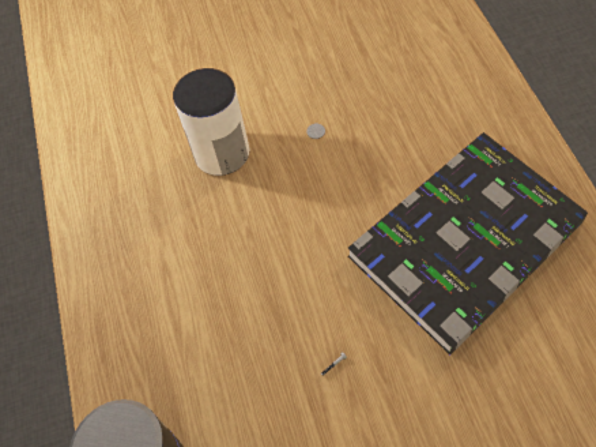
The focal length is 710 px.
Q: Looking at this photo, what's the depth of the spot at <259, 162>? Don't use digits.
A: eighty-five centimetres
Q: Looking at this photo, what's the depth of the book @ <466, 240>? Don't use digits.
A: seventy-five centimetres
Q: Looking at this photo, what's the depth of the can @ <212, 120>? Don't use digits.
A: seventy-five centimetres
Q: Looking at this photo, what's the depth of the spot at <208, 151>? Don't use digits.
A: eighty centimetres
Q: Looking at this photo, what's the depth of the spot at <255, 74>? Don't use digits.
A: ninety-two centimetres
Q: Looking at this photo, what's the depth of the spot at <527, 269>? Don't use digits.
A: seventy-three centimetres
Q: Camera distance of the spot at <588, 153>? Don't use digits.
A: one hundred eighty-eight centimetres
